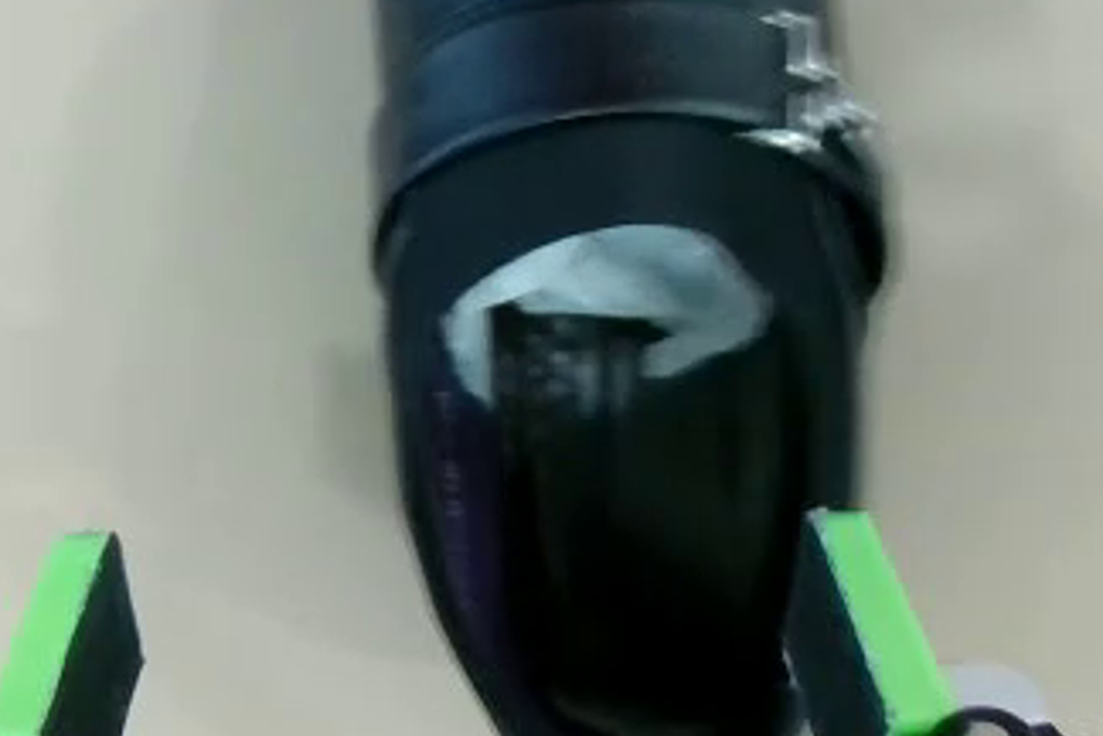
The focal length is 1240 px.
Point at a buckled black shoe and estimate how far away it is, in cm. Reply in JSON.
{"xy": [631, 223], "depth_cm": 16.5}
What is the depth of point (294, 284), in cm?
27.4
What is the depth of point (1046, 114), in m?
0.242
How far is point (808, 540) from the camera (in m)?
0.131
